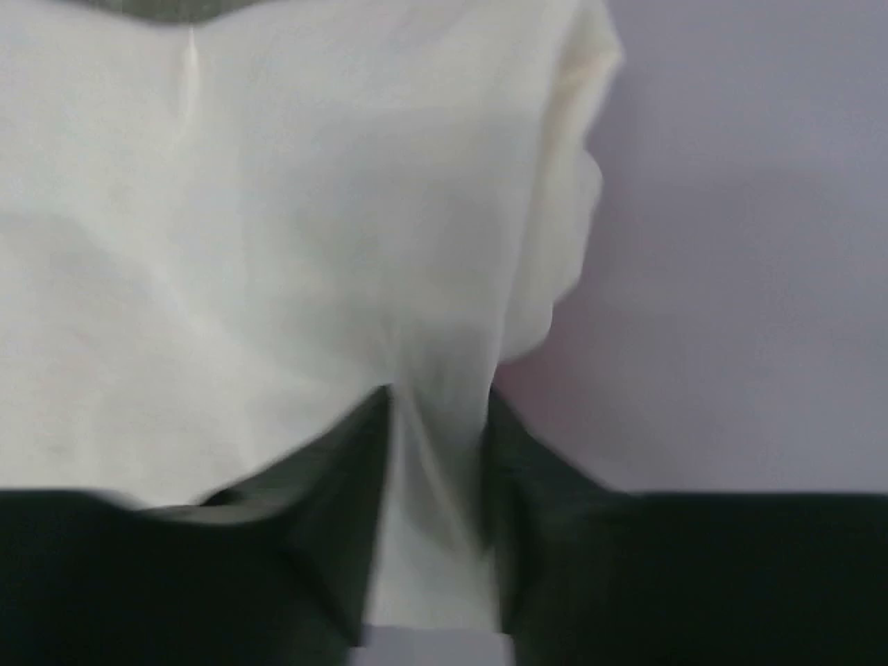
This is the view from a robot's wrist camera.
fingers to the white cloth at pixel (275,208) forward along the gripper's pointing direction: 2.0 inches.
